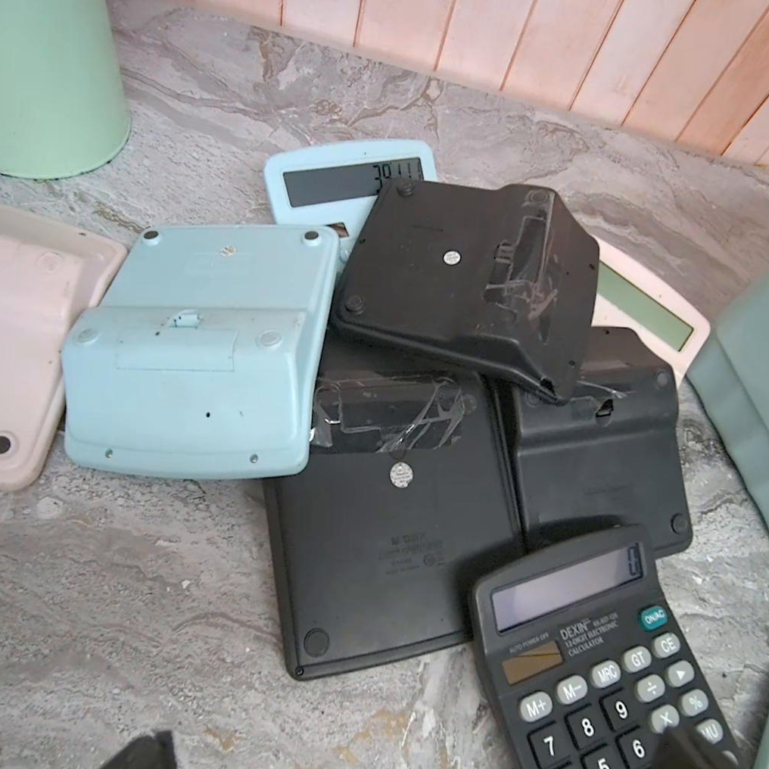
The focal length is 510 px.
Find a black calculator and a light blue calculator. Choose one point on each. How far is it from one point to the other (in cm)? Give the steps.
Black calculator: pixel (590, 676), depth ≈ 24.8 cm
Light blue calculator: pixel (192, 358), depth ≈ 22.5 cm
Offset in the image plane ≈ 23.2 cm
Depth offset = 24.8 − 22.5 = 2.3 cm
Total distance = √(offset in the image plane² + depth offset²) = √(23.2² + 2.3²) = 23.3 cm
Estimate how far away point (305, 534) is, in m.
0.236
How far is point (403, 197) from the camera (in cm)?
30.9
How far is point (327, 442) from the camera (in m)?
0.244
